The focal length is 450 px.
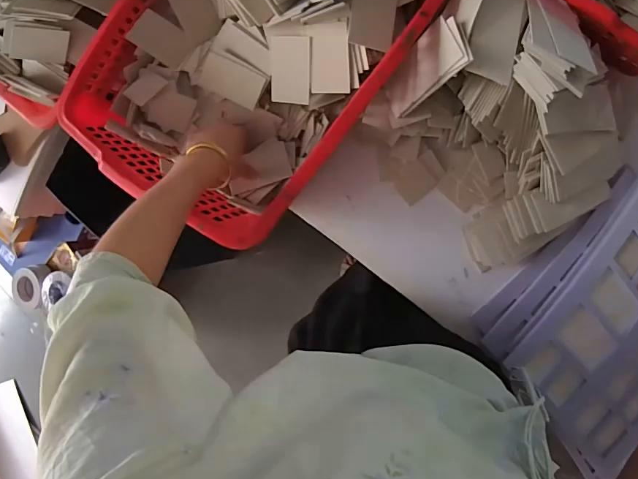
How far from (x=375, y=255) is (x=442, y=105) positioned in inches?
9.07

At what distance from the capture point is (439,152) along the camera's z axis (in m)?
0.59

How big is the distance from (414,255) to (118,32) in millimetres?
518

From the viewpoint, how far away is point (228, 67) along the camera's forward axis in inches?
22.21

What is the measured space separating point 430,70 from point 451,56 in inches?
1.52

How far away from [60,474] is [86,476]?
1.9 cm

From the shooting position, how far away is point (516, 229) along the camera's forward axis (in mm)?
546

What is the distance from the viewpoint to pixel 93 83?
54.4cm

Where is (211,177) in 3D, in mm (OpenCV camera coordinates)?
(-119, -71, 492)

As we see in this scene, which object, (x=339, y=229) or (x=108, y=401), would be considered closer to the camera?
(x=108, y=401)

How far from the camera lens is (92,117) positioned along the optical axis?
0.56m

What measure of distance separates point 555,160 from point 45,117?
0.71m

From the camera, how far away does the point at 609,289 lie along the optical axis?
1.658 ft

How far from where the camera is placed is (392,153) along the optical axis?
23.91 inches

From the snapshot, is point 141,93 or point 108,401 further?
point 141,93

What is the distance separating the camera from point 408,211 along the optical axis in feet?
2.04

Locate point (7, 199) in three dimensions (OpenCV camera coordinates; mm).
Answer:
(-941, -163, 1139)

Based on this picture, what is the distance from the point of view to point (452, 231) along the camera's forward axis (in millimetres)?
612

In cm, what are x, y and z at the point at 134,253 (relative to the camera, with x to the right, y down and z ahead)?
(-16.2, 0.9, 37.3)

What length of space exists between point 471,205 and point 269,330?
0.74 meters
